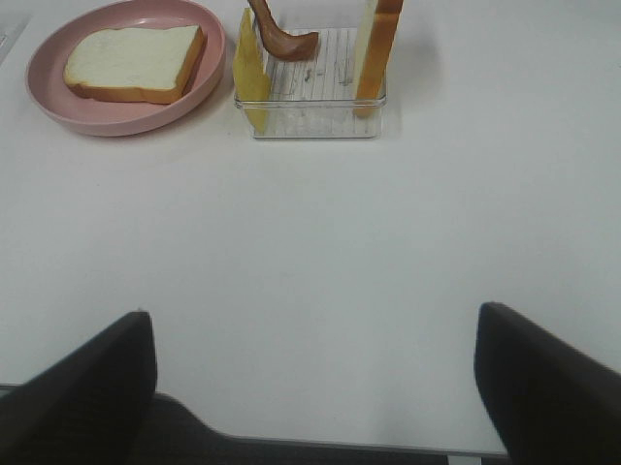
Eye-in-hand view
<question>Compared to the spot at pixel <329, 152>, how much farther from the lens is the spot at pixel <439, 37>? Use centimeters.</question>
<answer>8.1 centimetres</answer>
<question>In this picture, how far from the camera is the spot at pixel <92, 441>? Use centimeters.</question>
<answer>8.9 centimetres</answer>
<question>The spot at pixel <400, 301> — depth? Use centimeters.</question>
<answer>35.0 centimetres</answer>
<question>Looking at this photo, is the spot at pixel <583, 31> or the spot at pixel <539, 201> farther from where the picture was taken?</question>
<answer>The spot at pixel <583, 31></answer>
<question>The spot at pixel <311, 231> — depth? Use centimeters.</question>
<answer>39.1 centimetres</answer>
